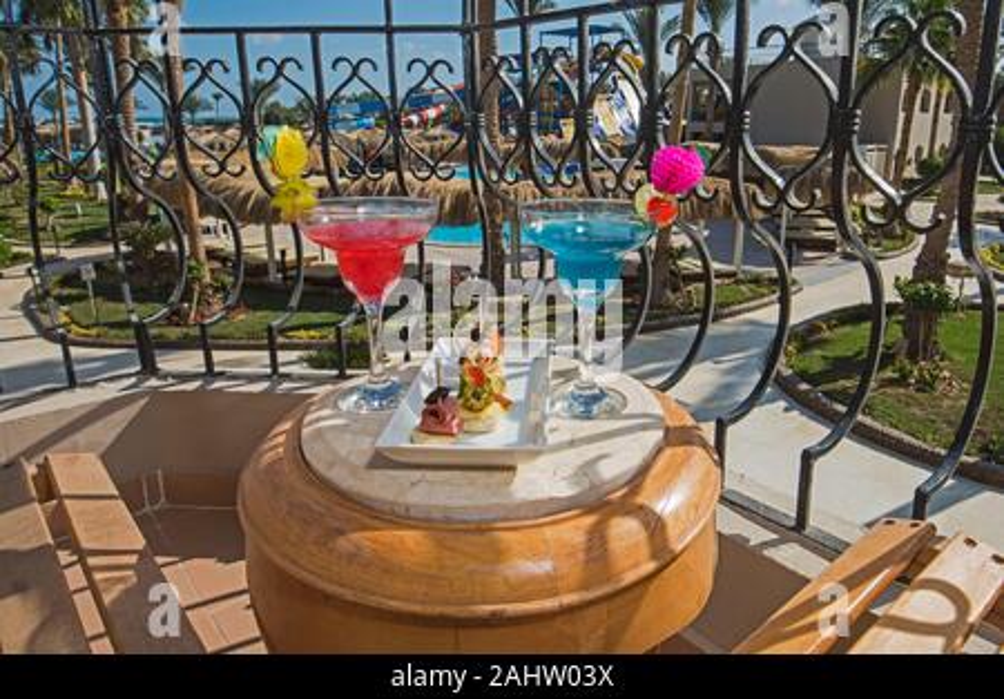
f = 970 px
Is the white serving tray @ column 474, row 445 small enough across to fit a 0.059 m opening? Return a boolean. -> False
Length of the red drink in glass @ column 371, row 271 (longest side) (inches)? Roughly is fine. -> About 7 in.
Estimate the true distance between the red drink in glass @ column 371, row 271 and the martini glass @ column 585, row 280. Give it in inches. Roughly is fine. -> About 7 in.
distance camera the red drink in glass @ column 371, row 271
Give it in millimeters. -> About 832 mm.
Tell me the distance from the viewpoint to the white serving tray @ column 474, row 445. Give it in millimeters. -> About 717 mm.
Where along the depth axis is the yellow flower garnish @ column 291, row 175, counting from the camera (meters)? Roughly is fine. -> About 0.81 m.
